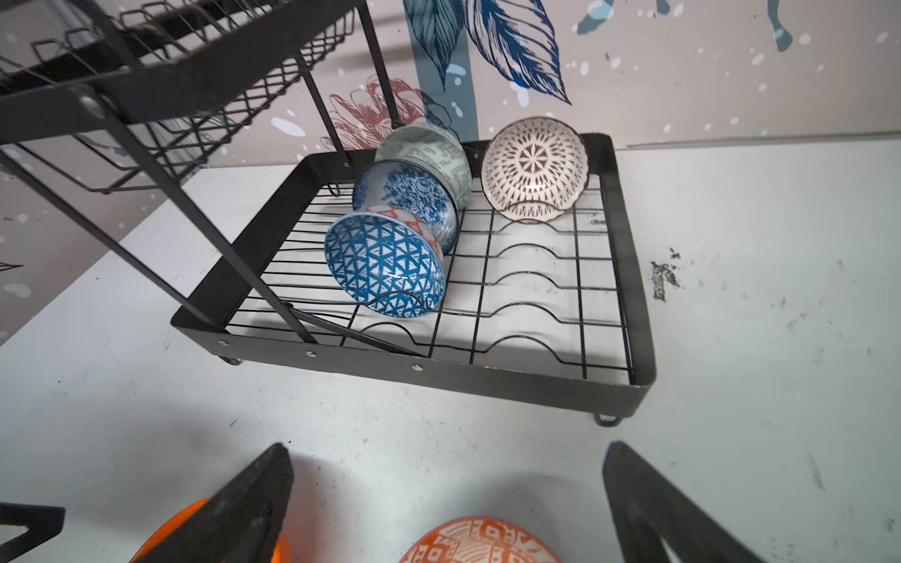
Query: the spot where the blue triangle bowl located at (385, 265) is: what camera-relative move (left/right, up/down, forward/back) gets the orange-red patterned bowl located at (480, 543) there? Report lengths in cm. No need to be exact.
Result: left: 8, up: 15, forward: 14
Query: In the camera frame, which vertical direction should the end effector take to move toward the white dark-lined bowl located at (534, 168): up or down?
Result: up
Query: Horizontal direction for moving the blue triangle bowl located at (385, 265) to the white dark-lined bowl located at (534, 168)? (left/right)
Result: right
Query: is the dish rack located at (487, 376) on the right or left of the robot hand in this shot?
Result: right
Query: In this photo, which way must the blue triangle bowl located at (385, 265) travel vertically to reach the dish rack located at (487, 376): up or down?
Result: down
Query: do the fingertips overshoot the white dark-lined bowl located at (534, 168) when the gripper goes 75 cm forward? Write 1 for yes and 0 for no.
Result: 1
